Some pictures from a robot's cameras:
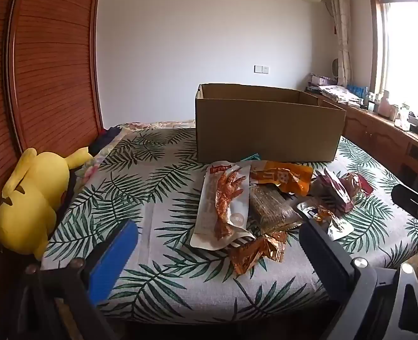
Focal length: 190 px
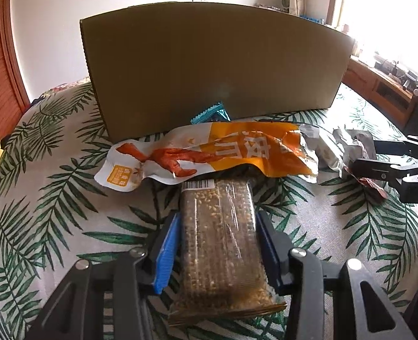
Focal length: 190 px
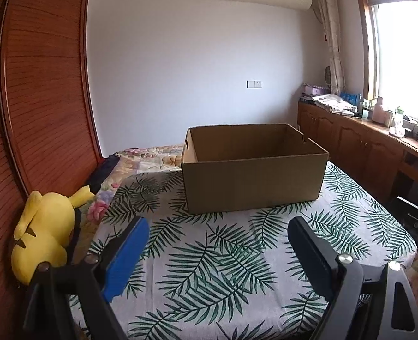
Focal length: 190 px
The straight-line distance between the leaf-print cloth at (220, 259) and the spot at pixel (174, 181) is 28 centimeters.
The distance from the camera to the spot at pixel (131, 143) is 218 centimeters.
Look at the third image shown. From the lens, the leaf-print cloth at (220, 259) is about 30 centimeters away.
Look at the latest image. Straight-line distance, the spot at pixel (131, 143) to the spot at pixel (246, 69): 158 centimeters.
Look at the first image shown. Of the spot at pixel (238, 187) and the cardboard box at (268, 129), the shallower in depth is the spot at pixel (238, 187).
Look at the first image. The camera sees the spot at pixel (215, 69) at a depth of 189 centimeters.
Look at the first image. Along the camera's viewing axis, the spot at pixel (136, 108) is 204 centimeters out.
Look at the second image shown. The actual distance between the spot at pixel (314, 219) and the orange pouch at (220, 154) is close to 9 centimeters.
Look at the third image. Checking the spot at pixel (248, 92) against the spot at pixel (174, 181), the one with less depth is the spot at pixel (174, 181).
